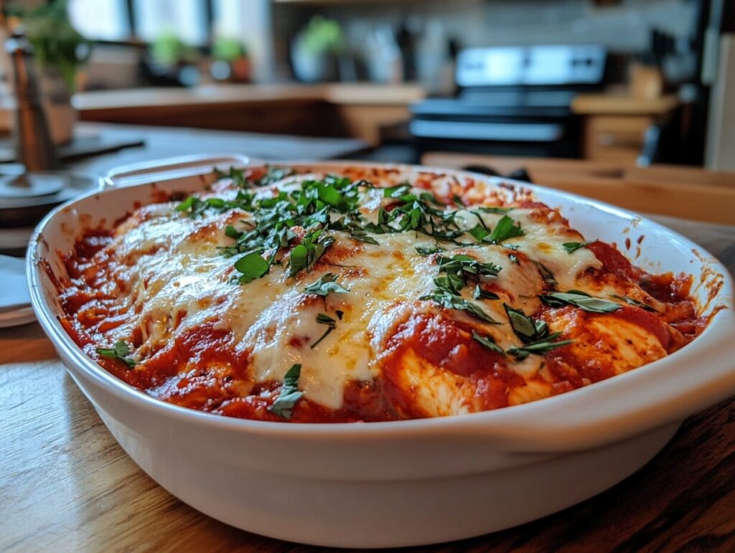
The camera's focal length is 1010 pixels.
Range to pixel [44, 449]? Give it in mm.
383 mm

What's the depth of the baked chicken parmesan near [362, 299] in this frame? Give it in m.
0.392 m

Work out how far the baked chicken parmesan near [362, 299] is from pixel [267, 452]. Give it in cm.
8.7 cm

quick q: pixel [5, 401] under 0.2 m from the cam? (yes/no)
No

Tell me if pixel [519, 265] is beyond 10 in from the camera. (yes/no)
Yes

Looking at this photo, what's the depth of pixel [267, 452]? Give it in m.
0.326 m

